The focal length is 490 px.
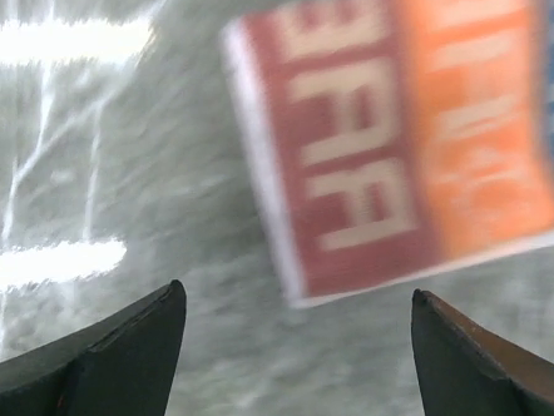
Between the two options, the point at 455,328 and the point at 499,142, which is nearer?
the point at 455,328

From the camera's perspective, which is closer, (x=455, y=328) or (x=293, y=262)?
(x=455, y=328)

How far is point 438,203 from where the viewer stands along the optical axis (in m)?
0.228

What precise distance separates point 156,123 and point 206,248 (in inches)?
2.30

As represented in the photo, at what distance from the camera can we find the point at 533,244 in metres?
0.254

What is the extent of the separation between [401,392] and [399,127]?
145mm

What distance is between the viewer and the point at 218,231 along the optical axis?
0.225 m

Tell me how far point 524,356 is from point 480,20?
0.573ft

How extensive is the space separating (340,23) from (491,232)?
0.403 feet

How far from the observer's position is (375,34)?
0.694 feet

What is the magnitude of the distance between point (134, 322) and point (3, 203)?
5.03 inches

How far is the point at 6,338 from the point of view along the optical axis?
0.720ft

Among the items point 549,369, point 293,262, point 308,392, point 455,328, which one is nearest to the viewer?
point 549,369

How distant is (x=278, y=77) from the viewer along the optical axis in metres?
0.212

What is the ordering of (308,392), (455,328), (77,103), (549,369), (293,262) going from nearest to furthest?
(549,369), (455,328), (77,103), (293,262), (308,392)

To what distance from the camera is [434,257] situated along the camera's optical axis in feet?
0.761

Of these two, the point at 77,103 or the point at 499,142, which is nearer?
the point at 77,103

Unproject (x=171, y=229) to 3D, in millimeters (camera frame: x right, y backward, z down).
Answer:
(-46, -222, 10)

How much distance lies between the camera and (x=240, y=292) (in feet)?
0.765

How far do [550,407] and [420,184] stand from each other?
174 mm

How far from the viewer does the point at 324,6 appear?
0.210 metres

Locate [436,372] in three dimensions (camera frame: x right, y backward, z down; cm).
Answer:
(3.8, -11.3, 4.0)

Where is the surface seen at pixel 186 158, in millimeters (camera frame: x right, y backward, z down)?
(-39, -216, -21)
